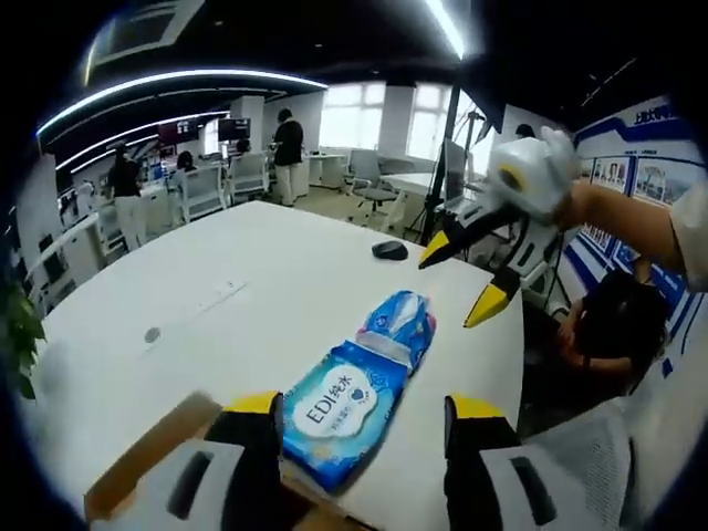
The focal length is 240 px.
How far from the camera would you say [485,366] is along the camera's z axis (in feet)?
1.127

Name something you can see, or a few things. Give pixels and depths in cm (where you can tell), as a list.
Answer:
- brown cardboard shoe box (143, 458)
- black mouse (389, 250): 61.3 cm
- soft blue wipes pack (341, 407): 23.7 cm
- white table (221, 277): 47.2 cm

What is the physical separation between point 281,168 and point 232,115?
3313 millimetres

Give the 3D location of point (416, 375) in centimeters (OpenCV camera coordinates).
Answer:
(7.6, 12.9, 32.5)

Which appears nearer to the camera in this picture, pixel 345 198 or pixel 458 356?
pixel 458 356

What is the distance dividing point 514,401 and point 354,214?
3166 millimetres

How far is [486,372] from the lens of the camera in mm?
334

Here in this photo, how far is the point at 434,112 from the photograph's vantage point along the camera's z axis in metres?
3.248

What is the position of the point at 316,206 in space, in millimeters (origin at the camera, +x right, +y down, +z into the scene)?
(-737, -1259, 3362)

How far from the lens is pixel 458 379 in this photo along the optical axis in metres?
0.321

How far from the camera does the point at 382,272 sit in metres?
0.555

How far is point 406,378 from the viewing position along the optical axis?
31.9cm

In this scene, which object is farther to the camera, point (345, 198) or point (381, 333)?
point (345, 198)

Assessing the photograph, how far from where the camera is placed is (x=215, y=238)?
2.087 ft

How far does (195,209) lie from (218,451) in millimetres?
2549

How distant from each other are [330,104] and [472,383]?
557.9 centimetres

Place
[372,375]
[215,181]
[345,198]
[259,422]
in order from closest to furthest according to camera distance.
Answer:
1. [259,422]
2. [372,375]
3. [215,181]
4. [345,198]

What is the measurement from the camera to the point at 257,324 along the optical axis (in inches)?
14.67
